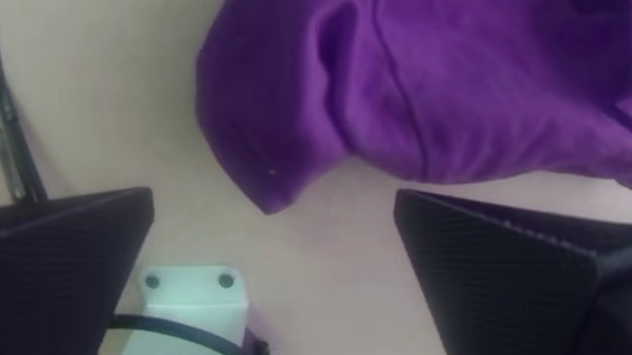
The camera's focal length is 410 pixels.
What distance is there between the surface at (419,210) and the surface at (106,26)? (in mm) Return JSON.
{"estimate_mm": 149}
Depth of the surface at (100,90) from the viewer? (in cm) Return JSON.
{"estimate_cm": 16.6}
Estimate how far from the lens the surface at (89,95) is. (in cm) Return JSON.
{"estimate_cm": 16.7}
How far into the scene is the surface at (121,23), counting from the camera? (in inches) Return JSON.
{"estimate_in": 6.2}
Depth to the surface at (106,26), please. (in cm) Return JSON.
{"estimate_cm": 15.6}
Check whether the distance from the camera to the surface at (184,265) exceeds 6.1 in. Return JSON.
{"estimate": true}
